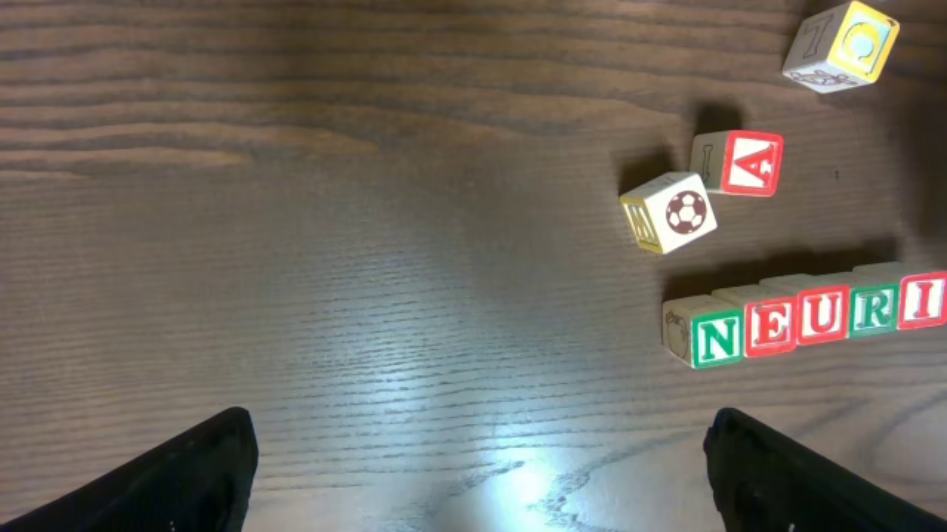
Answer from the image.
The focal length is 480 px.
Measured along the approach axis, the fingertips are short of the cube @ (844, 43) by 7 in.
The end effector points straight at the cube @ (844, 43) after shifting 7 in right and 3 in up.
